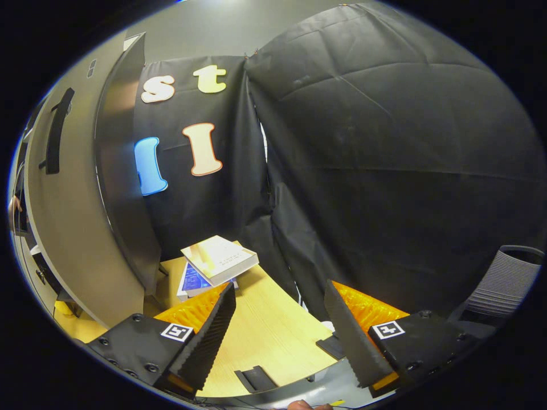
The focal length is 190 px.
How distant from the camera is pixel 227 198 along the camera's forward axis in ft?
3.114

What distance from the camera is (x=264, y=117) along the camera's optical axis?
87.4 centimetres

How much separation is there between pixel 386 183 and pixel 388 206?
79 mm

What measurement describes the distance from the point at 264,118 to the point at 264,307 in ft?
3.137

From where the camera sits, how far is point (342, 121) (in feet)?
1.637

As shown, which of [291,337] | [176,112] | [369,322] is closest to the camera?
[369,322]

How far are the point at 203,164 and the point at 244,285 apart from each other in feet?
2.180

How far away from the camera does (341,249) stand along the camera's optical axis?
698mm

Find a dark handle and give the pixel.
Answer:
(56, 131)

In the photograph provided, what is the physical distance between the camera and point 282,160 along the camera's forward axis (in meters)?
0.876

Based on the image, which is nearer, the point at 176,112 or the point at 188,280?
the point at 188,280

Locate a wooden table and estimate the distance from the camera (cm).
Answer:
[266, 336], 30.2 cm

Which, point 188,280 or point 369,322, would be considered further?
point 188,280

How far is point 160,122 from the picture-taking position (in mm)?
682

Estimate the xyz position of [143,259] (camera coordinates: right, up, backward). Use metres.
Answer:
(-0.350, -0.163, -0.373)

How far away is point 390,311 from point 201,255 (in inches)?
22.50

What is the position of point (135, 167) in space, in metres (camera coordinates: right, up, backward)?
(-0.490, 0.156, -0.497)

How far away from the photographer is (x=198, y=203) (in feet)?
2.791

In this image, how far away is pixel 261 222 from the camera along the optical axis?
100.4 centimetres
